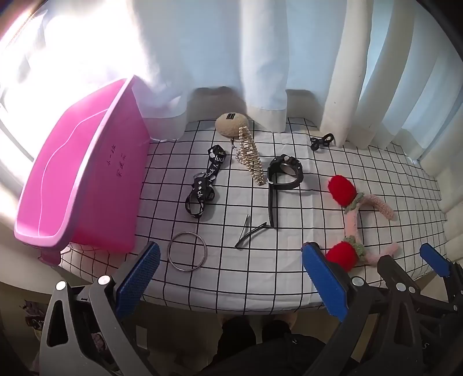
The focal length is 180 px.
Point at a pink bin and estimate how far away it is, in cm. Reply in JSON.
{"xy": [81, 185], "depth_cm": 14.7}
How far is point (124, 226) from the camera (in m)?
0.27
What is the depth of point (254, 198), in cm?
32.8
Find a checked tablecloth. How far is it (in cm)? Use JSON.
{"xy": [289, 260], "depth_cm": 27.3}
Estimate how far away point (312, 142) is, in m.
0.37
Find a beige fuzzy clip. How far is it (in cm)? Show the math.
Pixel: (230, 123)
Opposite edges: (214, 125), (249, 125)
Apparent size = 249 − 214 = 35 px
True size ≈ 7.7 cm
Distance from the camera = focal length × true size / apparent size = 180 × 7.7 / 35 = 39.6 cm
